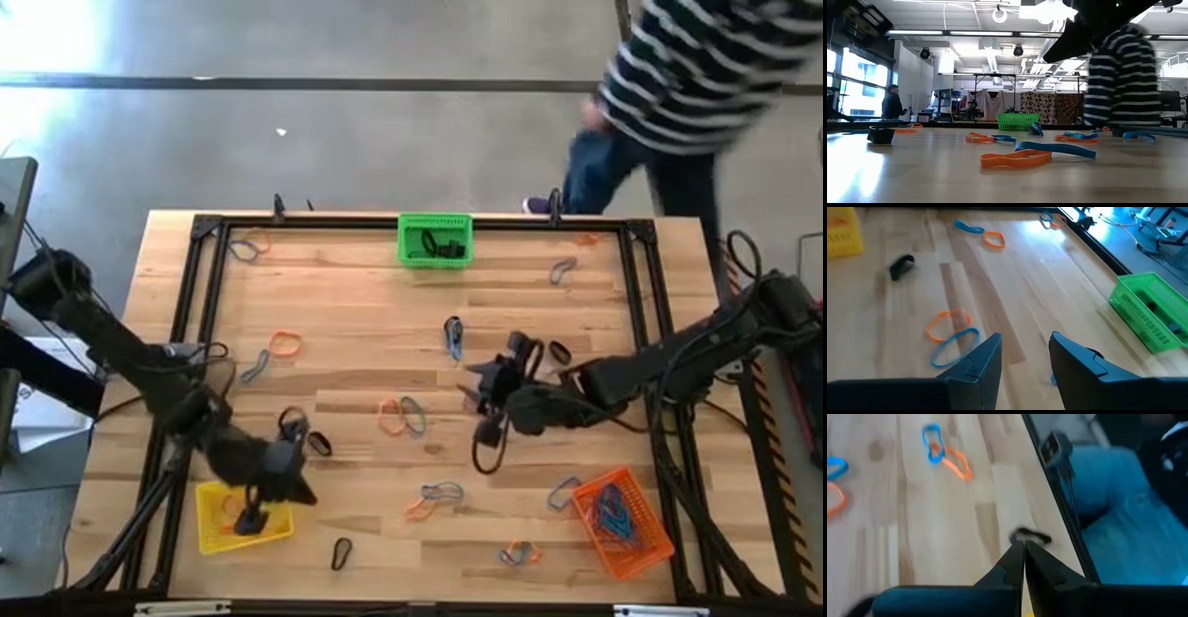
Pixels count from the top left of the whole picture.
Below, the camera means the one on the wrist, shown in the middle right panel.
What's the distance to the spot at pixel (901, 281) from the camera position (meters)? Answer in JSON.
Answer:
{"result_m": 0.304}
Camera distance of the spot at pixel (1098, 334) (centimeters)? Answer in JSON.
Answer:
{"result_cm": 31.9}
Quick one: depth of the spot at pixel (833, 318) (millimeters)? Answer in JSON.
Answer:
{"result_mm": 242}
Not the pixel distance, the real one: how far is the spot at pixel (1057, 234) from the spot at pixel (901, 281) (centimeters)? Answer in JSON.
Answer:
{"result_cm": 41.9}
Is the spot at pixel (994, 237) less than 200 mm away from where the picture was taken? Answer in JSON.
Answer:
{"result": false}
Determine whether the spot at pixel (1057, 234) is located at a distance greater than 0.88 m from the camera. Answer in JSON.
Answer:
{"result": false}
